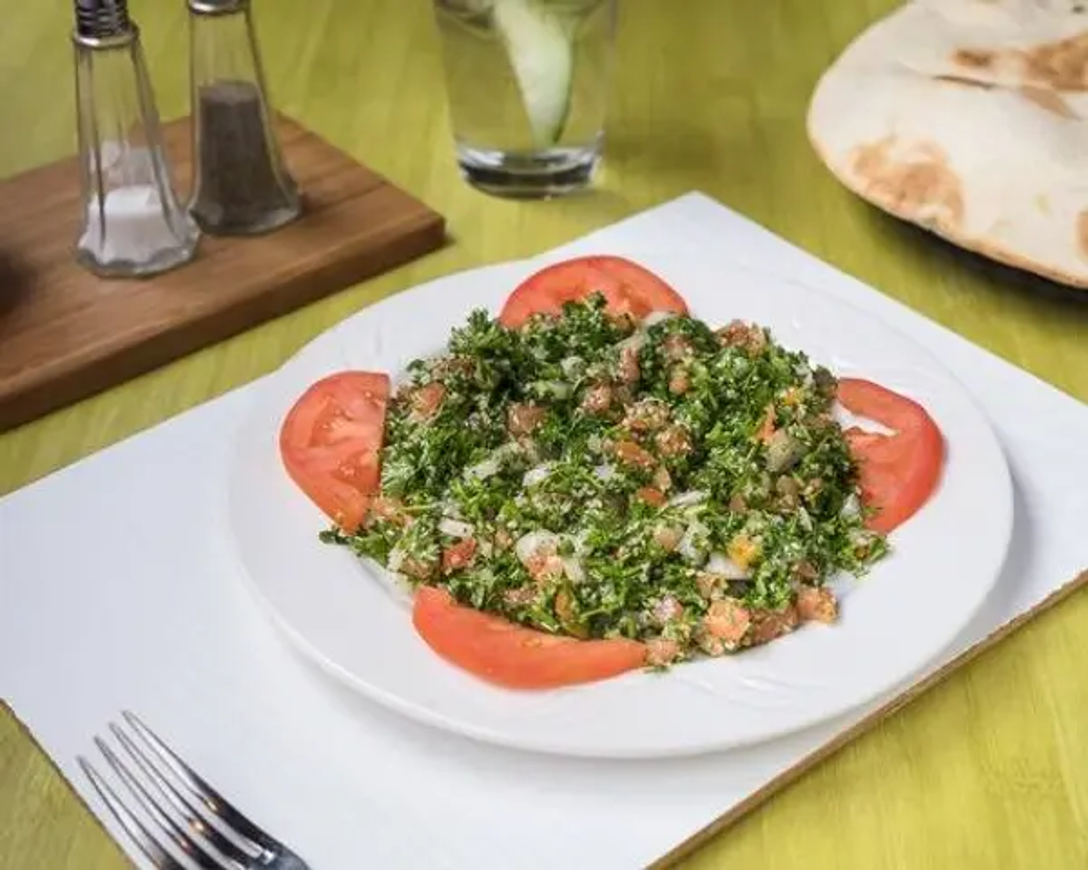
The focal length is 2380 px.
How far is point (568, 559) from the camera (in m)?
0.692
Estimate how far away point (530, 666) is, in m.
0.660
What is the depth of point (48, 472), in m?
0.806
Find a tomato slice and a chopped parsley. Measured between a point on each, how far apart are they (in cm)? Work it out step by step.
Tomato slice: pixel (515, 647), depth ≈ 66.5 cm
Chopped parsley: pixel (619, 481), depth ≈ 72.5 cm
Offset in the image plane ≈ 5.5 cm
Depth offset = 72.5 - 66.5 = 6.0 cm
Total distance = √(offset in the image plane² + depth offset²) = √(5.5² + 6.0²) = 8.1 cm
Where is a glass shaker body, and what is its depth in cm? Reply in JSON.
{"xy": [124, 165], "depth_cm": 88.5}
